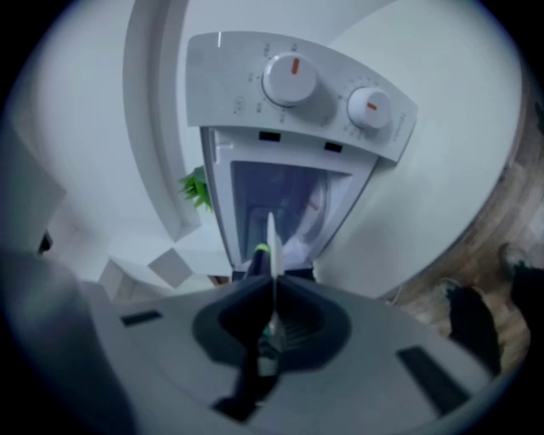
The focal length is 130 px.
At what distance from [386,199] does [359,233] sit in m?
0.076

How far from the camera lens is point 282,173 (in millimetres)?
431

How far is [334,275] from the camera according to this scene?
26.3cm

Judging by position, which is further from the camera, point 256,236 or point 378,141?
point 256,236

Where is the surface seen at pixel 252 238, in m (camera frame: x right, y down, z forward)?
(-0.072, 0.077, 0.408)

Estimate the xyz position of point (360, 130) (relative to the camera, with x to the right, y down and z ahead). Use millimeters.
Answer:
(83, -81, 96)

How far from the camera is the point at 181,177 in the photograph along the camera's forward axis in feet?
1.960

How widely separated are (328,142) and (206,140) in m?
0.141

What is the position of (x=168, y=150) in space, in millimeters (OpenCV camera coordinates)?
(-527, -320, 495)

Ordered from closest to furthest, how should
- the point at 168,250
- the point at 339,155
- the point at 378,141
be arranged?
the point at 378,141, the point at 339,155, the point at 168,250

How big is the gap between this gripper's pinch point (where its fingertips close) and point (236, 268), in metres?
0.255

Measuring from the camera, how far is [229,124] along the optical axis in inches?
3.54

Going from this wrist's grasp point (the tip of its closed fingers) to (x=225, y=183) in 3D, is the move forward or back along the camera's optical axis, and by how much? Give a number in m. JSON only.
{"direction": "forward", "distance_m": 0.053}

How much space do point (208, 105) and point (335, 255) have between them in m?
0.323

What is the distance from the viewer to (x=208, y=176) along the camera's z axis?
14.9 cm

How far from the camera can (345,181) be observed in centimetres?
18.5

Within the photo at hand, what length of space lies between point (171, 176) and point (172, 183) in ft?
0.157

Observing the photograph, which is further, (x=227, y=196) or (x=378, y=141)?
(x=227, y=196)

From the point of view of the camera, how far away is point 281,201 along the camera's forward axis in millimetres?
510

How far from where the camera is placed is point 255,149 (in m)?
0.135

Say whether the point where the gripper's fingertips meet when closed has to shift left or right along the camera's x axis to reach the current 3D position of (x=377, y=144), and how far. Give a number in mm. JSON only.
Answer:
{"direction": "right", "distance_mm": 117}

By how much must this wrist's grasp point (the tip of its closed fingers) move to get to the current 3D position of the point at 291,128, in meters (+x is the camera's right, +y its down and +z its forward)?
(0.022, -0.127, -0.009)

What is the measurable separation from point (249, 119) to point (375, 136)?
124mm

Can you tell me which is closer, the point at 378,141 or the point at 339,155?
the point at 378,141

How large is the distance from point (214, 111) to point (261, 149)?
0.065m

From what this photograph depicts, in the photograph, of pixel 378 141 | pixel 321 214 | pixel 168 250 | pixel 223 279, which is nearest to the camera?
pixel 378 141

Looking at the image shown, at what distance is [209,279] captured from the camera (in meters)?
1.146
